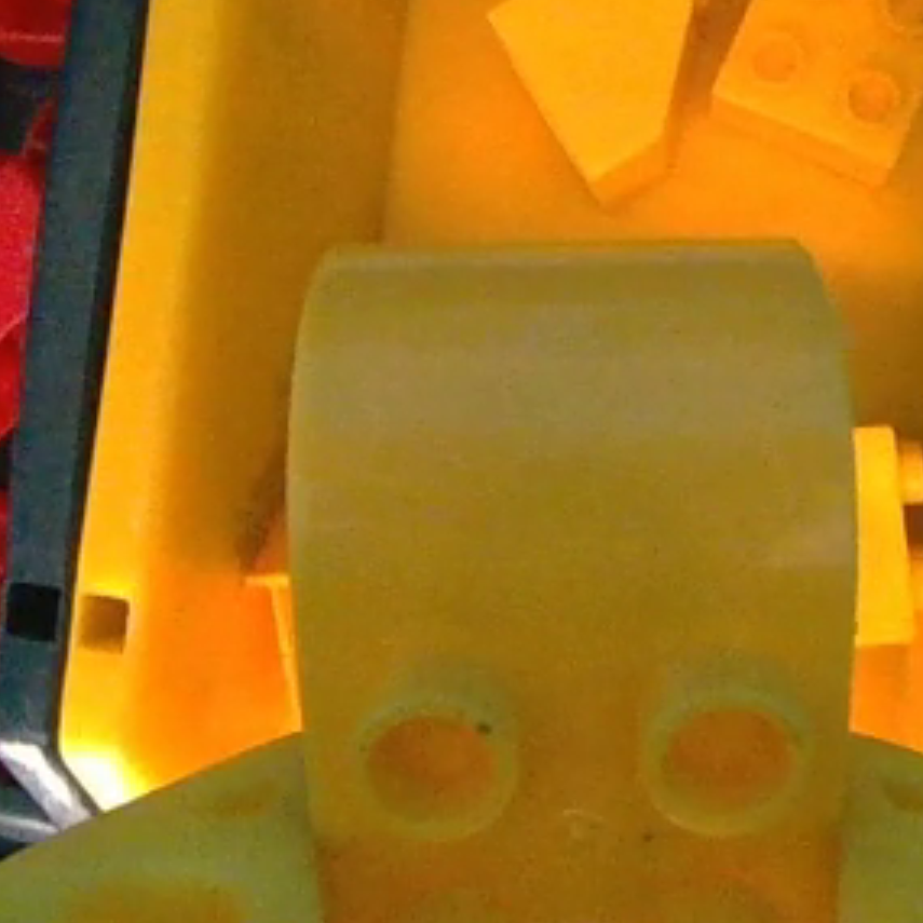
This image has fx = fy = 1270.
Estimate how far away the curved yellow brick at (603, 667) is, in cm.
7.4
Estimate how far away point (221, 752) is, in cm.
17.2
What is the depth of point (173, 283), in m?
0.153
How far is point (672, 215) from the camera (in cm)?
22.2
